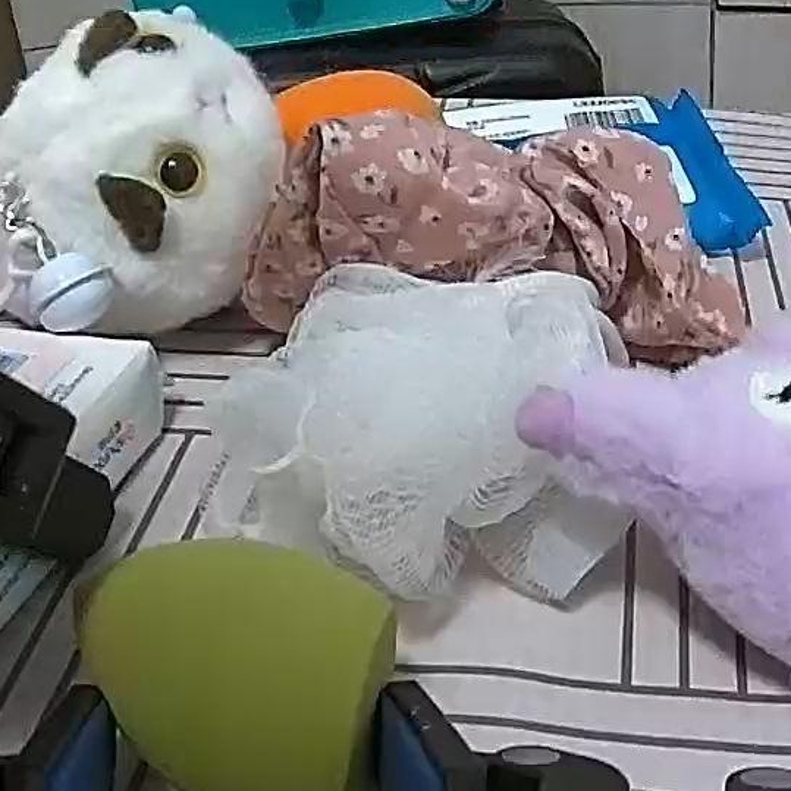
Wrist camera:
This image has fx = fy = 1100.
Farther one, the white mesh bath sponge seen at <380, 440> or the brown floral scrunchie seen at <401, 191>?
The brown floral scrunchie lies farther out.

